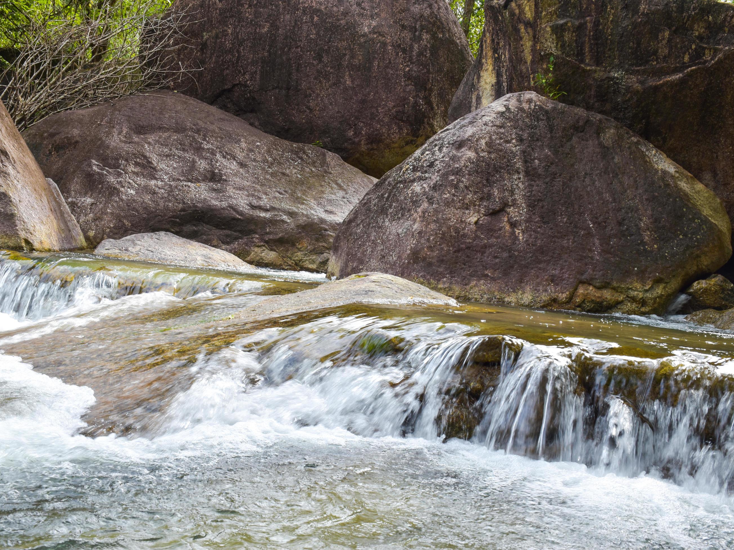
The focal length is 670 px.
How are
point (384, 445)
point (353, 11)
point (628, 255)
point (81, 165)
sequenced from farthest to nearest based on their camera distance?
point (353, 11)
point (81, 165)
point (628, 255)
point (384, 445)

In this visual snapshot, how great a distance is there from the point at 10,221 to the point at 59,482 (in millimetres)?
5490

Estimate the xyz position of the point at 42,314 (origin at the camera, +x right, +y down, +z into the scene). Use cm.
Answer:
(-269, 33, 555)

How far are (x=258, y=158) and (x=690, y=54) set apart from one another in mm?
5768

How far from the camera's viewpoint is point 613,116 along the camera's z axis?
628 centimetres

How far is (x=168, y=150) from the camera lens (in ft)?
30.0

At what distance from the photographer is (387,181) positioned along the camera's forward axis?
6.42 m

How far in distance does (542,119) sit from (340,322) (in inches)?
135

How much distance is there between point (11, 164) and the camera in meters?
7.08

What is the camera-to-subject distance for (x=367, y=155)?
10.9 meters

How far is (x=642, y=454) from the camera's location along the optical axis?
258 centimetres

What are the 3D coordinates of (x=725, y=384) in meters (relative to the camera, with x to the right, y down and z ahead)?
(1.38, 0.42, 2.58)

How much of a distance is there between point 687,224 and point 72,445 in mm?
5046

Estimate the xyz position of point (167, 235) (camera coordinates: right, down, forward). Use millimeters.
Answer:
(-2460, -484, 8279)

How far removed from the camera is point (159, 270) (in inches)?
231

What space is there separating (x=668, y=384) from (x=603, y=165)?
3645 millimetres

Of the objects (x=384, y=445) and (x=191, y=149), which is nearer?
(x=384, y=445)

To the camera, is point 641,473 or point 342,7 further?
point 342,7

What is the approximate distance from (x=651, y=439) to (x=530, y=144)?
384 centimetres

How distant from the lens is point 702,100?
6.04 m

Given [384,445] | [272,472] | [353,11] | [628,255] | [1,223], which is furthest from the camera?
[353,11]

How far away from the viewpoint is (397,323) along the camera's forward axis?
352cm
